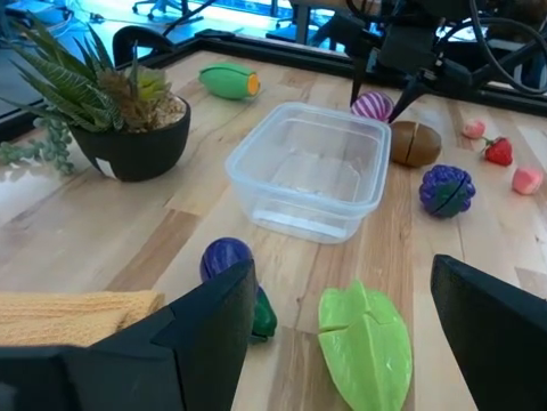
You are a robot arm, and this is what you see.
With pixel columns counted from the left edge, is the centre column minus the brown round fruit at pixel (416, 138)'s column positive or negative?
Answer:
negative
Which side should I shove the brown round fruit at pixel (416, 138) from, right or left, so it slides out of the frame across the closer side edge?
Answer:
left
